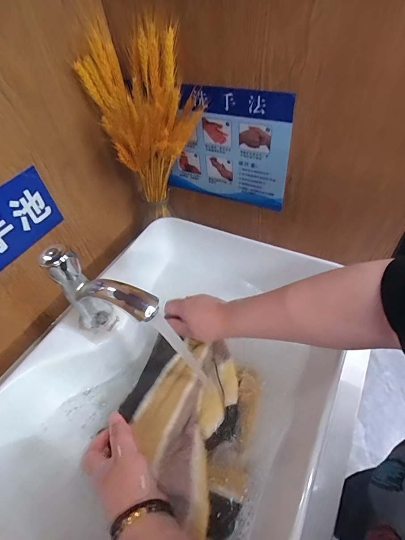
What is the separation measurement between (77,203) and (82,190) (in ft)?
0.079

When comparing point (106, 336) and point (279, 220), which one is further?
point (279, 220)

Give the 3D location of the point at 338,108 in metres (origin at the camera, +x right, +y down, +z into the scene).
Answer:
(0.174, -0.208, 0.387)

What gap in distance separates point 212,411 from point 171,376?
2.84 inches

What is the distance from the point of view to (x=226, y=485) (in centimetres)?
35.8

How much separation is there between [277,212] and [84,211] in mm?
348

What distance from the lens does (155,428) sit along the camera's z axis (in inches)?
14.87

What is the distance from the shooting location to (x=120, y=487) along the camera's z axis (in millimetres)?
285

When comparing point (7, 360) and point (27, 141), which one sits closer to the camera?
point (27, 141)

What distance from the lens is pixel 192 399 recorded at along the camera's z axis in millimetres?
412

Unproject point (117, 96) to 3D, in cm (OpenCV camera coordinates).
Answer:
(-13.2, -26.9, 46.8)

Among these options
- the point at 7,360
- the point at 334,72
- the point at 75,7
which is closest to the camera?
the point at 334,72

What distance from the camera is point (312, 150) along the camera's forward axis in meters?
0.447

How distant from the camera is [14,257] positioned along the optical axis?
1.464ft

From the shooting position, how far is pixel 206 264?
1.869 ft

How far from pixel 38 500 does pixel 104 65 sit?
1.892 feet

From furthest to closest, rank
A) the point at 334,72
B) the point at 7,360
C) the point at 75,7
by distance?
the point at 7,360
the point at 75,7
the point at 334,72

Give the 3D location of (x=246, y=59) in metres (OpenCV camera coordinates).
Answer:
(0.058, -0.279, 0.399)

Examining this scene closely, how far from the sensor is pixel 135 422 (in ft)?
1.234

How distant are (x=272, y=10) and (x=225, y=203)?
0.300 m

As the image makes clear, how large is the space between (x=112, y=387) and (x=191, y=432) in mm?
135

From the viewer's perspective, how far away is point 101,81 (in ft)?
1.471
